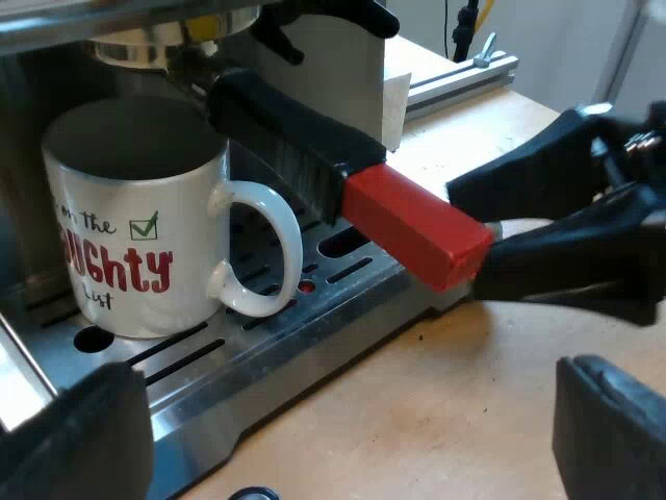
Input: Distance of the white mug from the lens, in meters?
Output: 0.265m
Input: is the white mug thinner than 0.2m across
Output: yes
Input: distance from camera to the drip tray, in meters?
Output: 0.313m
